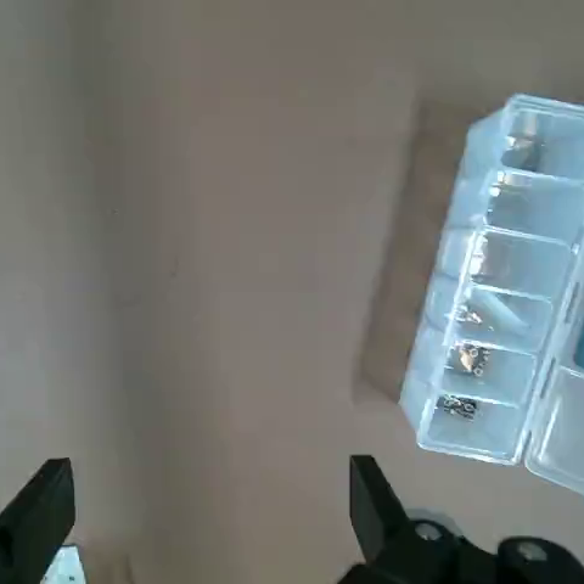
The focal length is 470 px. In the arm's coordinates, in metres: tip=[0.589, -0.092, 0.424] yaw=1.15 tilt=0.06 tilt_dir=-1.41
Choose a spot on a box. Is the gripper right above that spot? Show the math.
Box: pixel (515, 335)
Where the gripper would land: (251, 289)
Gap right in the image ≈ 0.265 m
Gap up in the image ≈ -0.034 m
Image right, in the arm's axes = (cos(yaw), sin(yaw)) = (cos(1.15), sin(1.15)) = (0.408, 0.913)
Image up, in the arm's axes = (-sin(yaw), cos(yaw)) = (-0.913, 0.408)
Move = gap right · image right + gap up · image up = 0.265 · (0.408, 0.913) + (-0.034) · (-0.913, 0.408) = (0.139, 0.228) m
Target = tip + move = (0.589, -0.092) + (0.139, 0.228) = (0.728, 0.136) m
Distance to move = √(0.139² + 0.228²) = 0.267 m
Lined up (within 0.02 m)? 0.267 ≥ 0.02, so no
